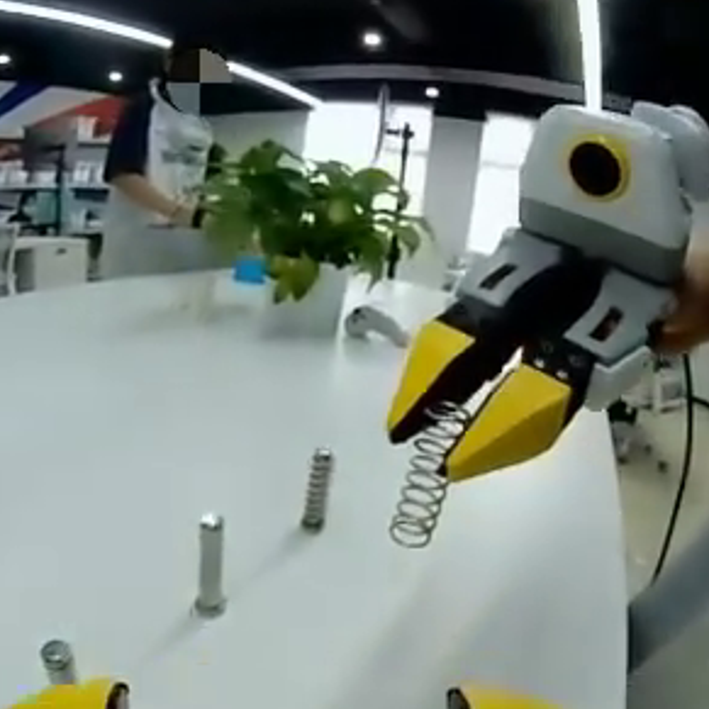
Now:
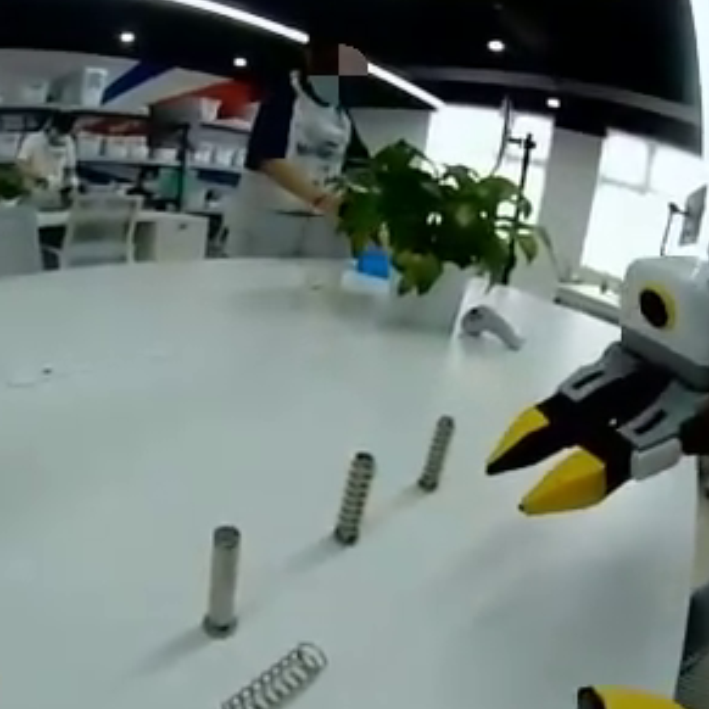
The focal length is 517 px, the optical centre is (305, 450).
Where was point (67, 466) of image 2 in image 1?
out of view
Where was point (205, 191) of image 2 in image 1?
[85, 211]
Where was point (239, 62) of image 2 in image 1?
[115, 76]
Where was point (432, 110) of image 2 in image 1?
[309, 110]
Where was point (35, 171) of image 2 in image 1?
out of view
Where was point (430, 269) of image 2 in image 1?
[305, 272]
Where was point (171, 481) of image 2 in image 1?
[25, 557]
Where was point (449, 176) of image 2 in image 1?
[320, 173]
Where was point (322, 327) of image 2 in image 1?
[195, 347]
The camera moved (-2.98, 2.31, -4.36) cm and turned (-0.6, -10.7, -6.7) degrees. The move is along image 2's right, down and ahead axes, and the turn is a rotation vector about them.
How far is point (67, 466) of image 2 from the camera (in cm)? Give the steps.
Match in image 1: out of view, so can't triangulate
Depth by eye: about 34.2 cm
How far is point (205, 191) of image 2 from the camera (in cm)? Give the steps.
Match in image 1: (85, 211)
Lens distortion: too large to triangulate
Depth by eye: about 399.0 cm
